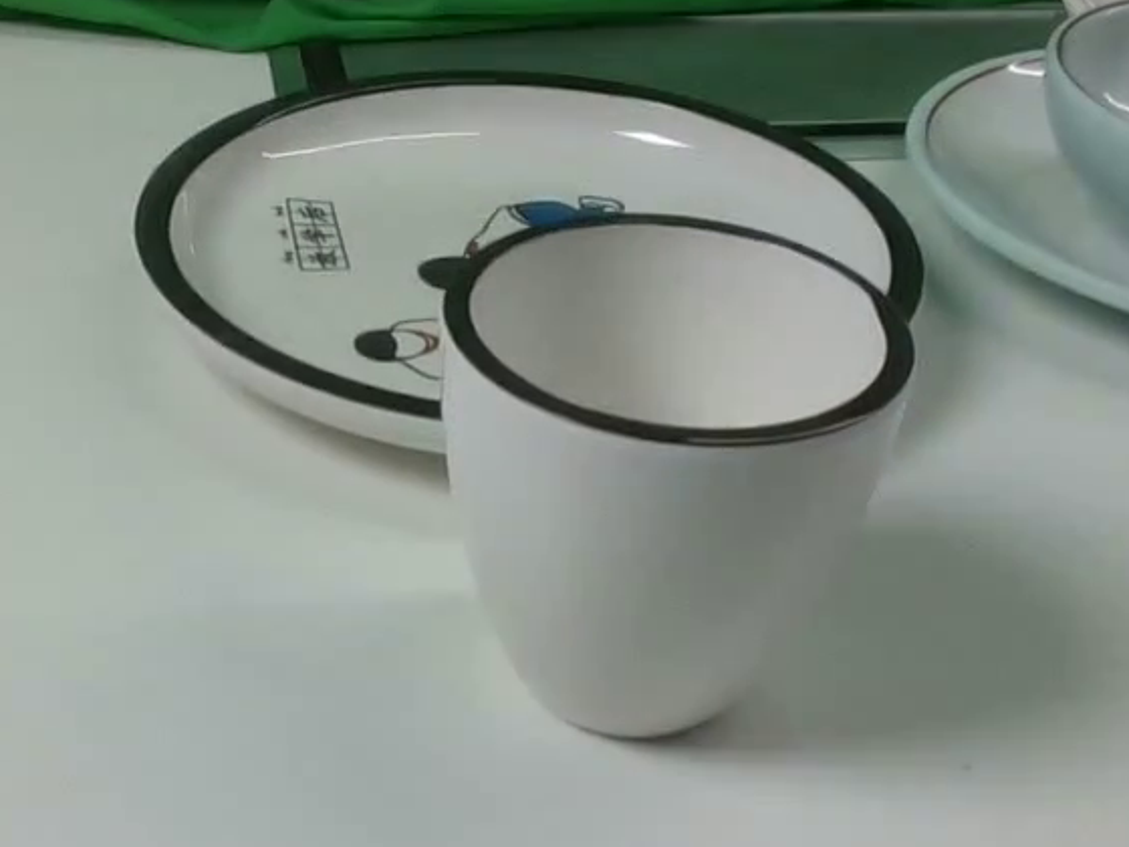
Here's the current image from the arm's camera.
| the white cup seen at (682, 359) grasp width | 6.7 centimeters. |
